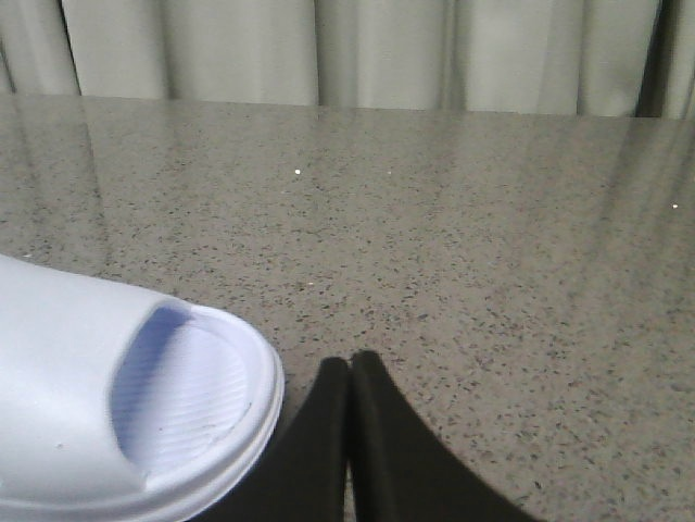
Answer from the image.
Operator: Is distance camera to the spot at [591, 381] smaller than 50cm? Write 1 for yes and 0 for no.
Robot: 1
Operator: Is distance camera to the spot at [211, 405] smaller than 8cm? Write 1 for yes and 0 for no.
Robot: 0
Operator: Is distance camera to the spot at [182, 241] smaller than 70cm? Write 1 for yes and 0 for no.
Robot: 1
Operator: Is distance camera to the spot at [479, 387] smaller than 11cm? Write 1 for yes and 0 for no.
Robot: 0
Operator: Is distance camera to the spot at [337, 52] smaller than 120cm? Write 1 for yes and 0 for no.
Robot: 1
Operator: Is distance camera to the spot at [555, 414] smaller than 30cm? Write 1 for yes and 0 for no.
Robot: 1
